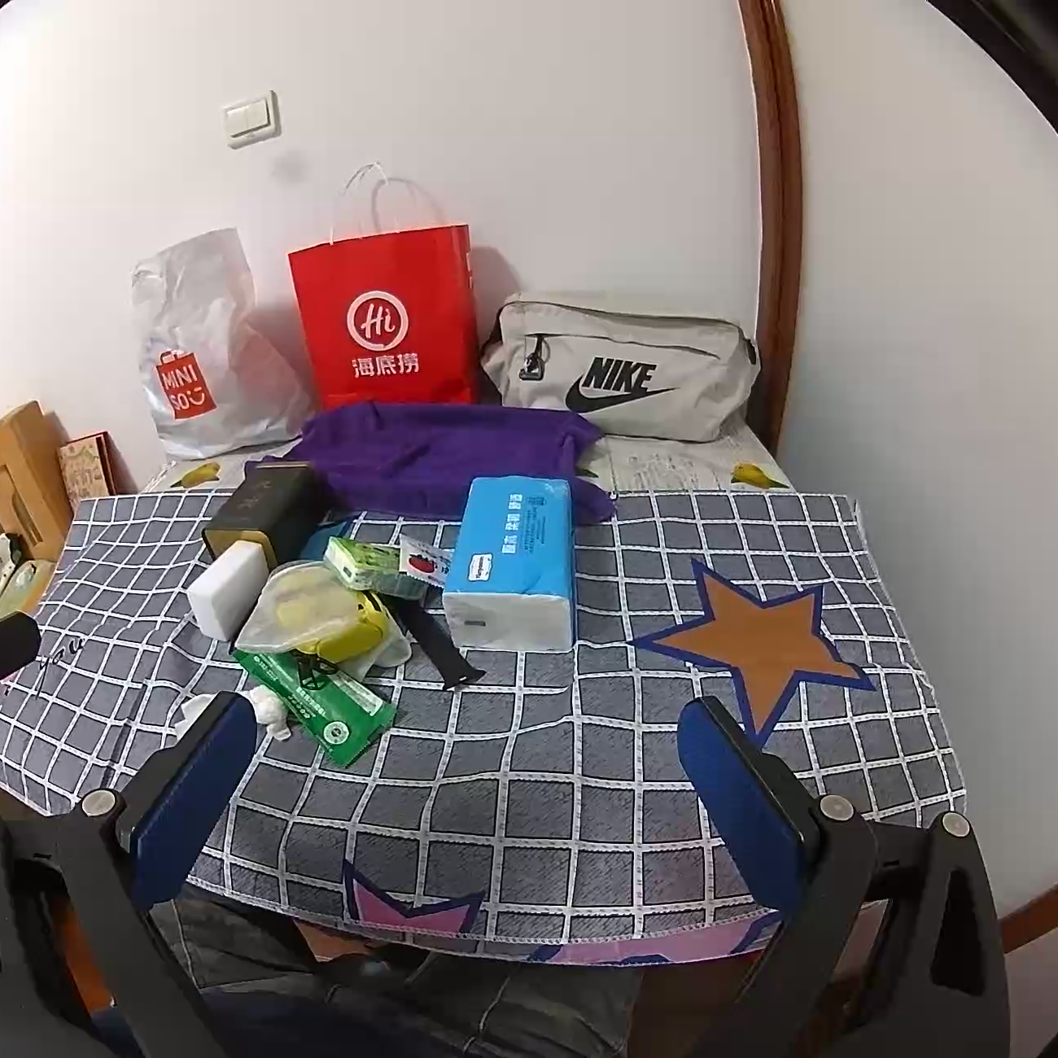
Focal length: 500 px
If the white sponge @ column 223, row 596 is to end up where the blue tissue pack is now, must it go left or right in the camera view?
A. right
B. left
A
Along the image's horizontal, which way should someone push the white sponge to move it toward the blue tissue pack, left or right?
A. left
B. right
B
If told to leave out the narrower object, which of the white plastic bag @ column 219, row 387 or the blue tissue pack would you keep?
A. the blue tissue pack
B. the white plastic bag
B
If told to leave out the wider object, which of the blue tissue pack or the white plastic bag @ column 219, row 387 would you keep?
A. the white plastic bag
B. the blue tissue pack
B
